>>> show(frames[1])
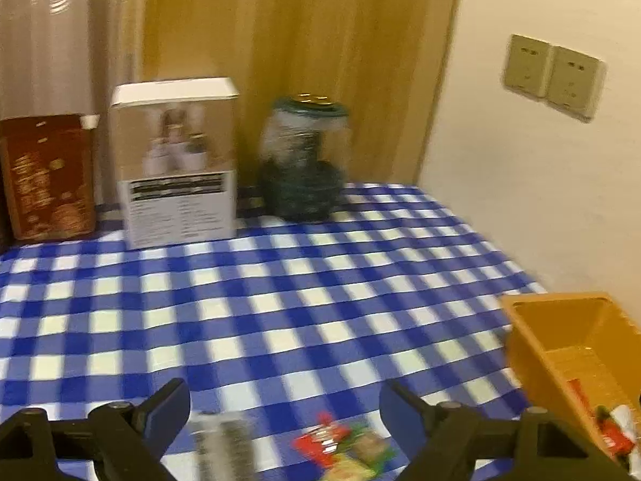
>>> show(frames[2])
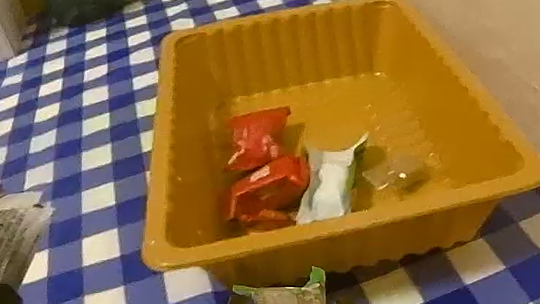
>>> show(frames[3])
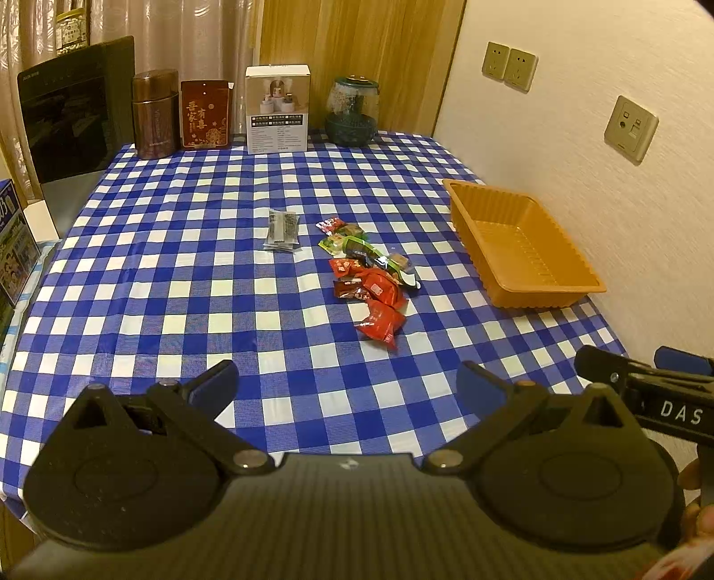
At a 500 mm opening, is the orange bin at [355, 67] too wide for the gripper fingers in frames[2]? no
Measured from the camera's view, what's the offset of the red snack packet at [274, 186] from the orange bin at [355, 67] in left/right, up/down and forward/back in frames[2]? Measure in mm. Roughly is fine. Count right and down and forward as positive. -69, 104, -139
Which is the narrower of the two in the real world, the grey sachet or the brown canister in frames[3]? grey sachet
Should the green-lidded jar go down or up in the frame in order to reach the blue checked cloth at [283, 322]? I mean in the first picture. down
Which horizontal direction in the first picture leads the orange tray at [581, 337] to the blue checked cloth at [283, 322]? left
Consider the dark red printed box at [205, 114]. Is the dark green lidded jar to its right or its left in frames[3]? right
